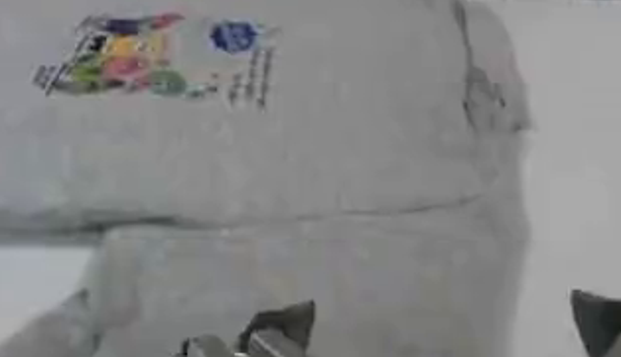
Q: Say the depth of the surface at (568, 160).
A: 0.365 m.
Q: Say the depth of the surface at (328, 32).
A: 0.523 m.
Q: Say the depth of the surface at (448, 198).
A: 0.335 m.
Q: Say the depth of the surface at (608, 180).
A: 0.346 m.
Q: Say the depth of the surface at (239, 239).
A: 0.314 m.
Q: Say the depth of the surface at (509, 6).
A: 0.583 m.
